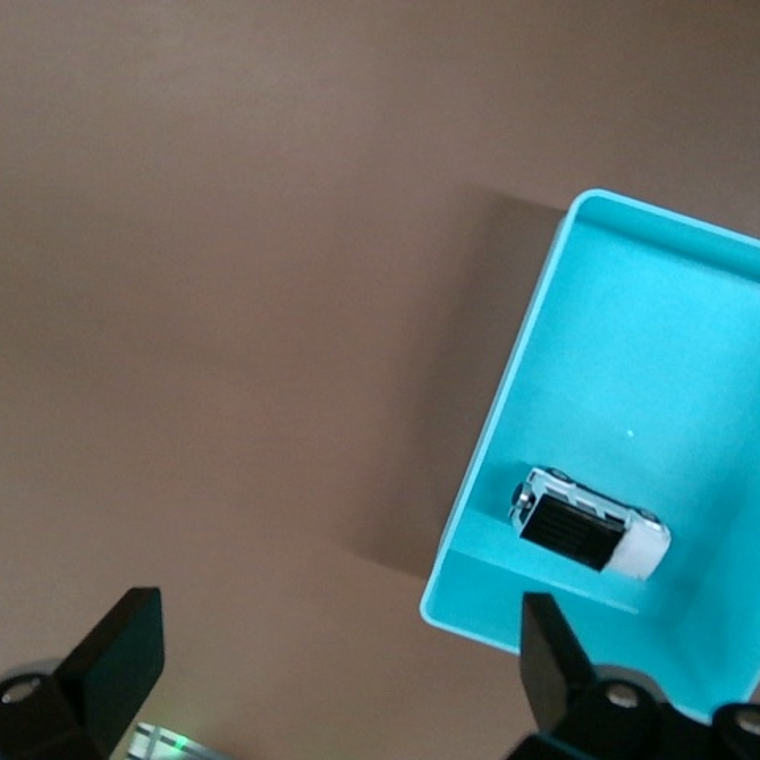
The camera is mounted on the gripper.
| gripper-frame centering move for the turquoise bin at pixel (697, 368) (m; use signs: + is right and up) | (0.258, 0.034) |
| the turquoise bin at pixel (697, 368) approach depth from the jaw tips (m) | 0.319 |
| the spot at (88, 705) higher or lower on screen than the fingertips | lower |
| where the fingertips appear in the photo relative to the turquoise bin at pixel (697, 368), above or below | below |
